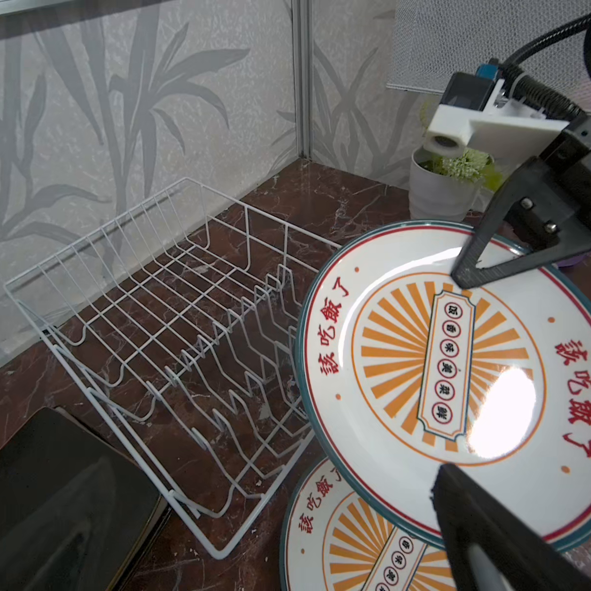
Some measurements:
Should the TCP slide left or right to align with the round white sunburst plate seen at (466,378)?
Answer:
Right
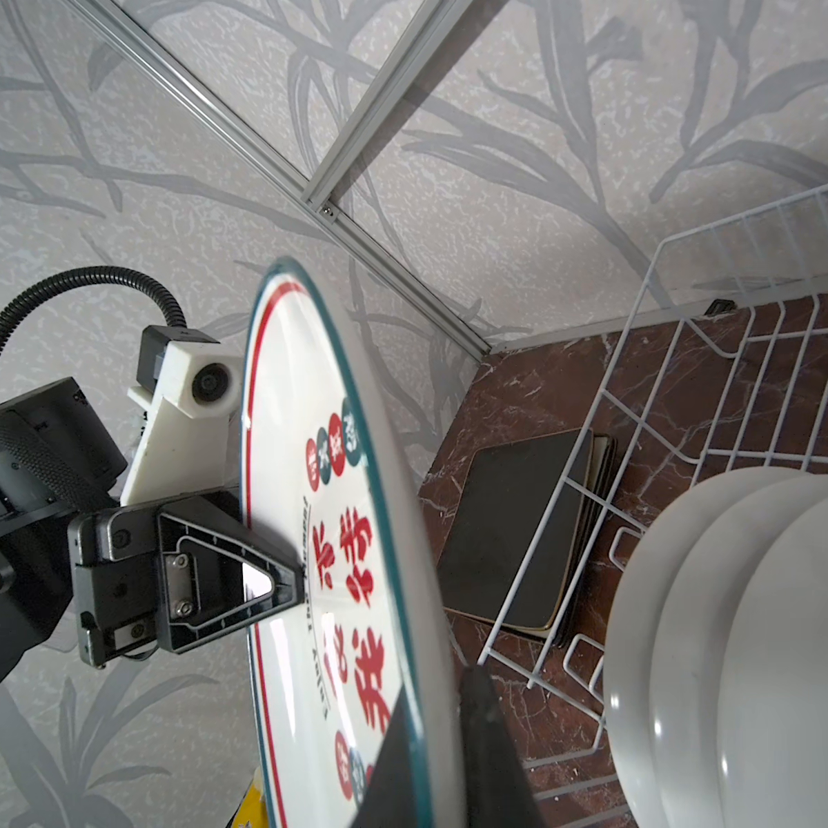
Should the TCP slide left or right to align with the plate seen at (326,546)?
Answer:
Left
